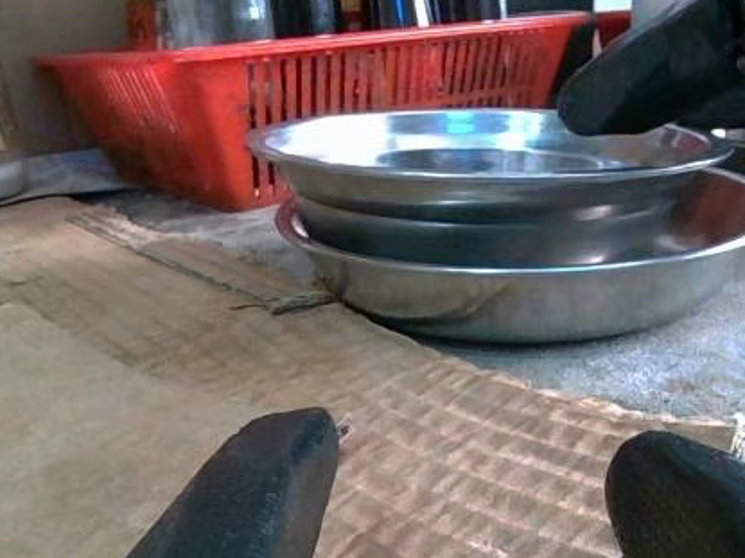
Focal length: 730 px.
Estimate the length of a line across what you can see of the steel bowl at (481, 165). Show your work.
Physical size ≈ 12.1 cm
Opposite edges: (277, 165), (709, 165)
Apparent size = 709 − 277 = 432 px
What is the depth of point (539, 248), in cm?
19.6
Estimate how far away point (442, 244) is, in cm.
19.6
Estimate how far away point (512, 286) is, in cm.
18.6
